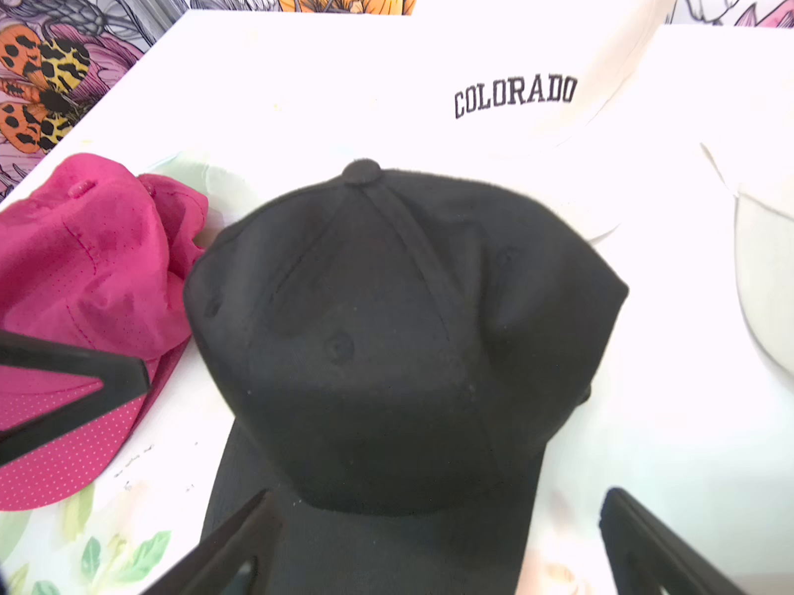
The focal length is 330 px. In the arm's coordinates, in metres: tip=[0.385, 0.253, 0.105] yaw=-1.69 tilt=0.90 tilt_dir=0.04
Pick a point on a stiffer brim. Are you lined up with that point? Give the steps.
Stiffer brim: at (385, 556)
Where the gripper would land, going straight down: (473, 489)
Offset right in the image ≈ -0.042 m
Offset up in the image ≈ -0.027 m
Image right, in the arm's axes = (cos(yaw), sin(yaw)) = (cos(-1.69), sin(-1.69)) = (-0.119, -0.993)
Image up, in the arm's axes = (-sin(yaw), cos(yaw)) = (0.993, -0.119)
Move = offset right × image right + offset up × image up = -0.042 × (-0.119, -0.993) + (-0.027) × (0.993, -0.119) = (-0.022, 0.045) m
New position = tip + move = (0.385, 0.253) + (-0.022, 0.045) = (0.363, 0.298) m
Distance to move = √((-0.022)² + 0.045²) = 0.050 m
Lined up (within 0.02 m)? 0.050 ≥ 0.02, so no
